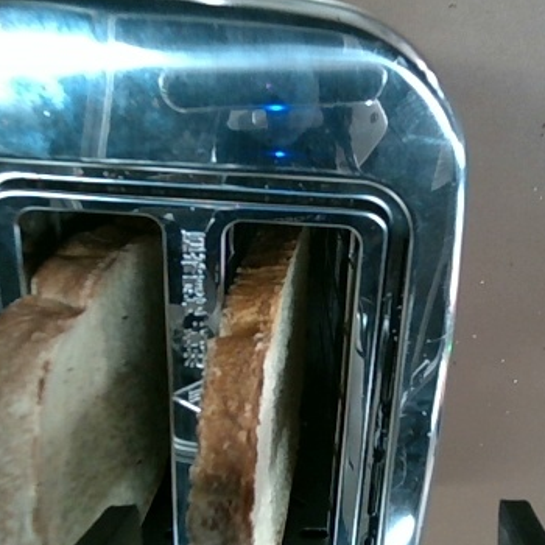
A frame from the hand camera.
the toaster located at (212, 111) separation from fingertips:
10.9 cm
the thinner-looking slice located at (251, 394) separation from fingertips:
4.6 cm
